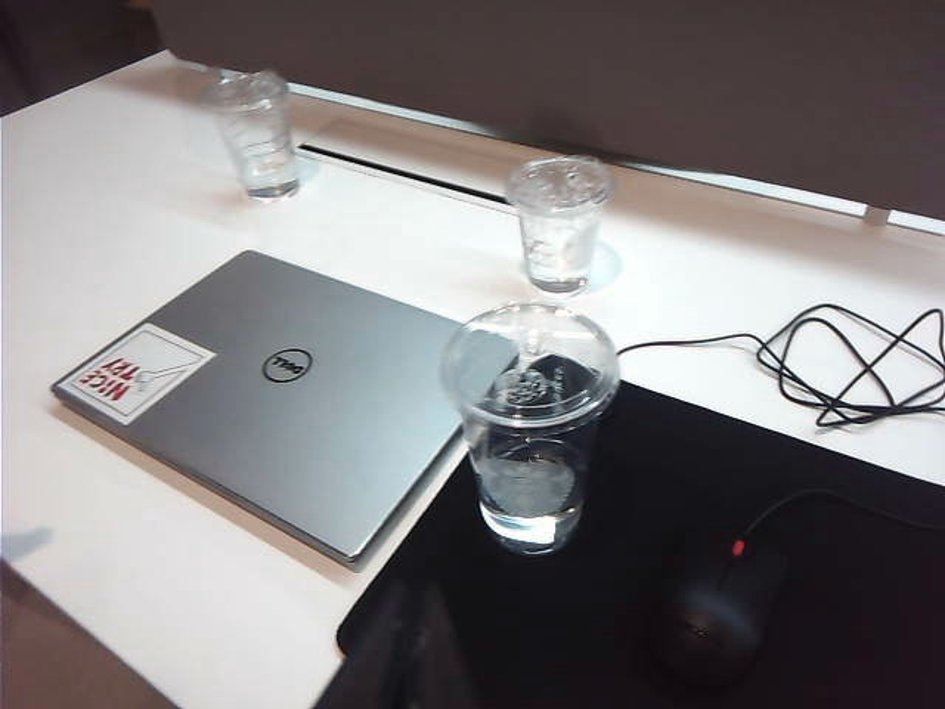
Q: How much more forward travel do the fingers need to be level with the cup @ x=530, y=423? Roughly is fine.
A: 20 cm in the pointing direction.
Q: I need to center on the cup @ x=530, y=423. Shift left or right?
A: Hmm, right.
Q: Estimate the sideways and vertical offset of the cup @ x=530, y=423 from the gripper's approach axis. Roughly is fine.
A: It's 3 cm right and 12 cm down in the gripper's frame.
